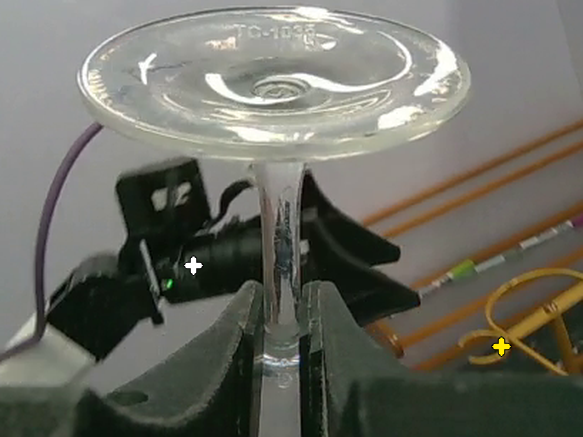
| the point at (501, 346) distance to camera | 88.3 centimeters |
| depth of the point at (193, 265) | 44.1 centimeters |
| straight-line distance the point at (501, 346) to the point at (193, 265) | 62.9 centimeters |
